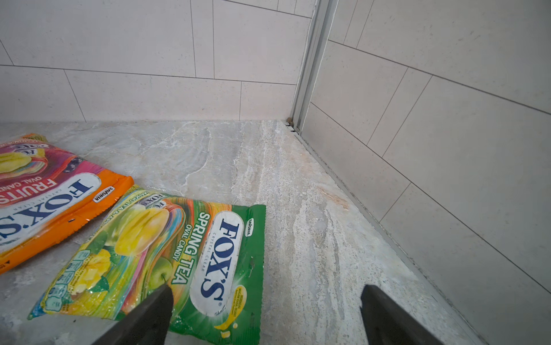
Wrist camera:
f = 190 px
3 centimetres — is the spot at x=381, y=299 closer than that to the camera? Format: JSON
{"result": false}

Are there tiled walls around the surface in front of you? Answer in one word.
Yes

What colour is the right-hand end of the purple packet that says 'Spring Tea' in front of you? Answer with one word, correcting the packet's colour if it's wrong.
Green

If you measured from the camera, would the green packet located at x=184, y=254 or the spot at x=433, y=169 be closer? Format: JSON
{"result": "green packet located at x=184, y=254"}

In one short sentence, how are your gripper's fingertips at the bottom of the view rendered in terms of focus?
They look dark and blurry.

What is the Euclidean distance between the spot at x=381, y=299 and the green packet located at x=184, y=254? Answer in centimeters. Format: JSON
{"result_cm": 16.3}

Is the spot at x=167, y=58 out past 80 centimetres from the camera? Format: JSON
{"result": false}

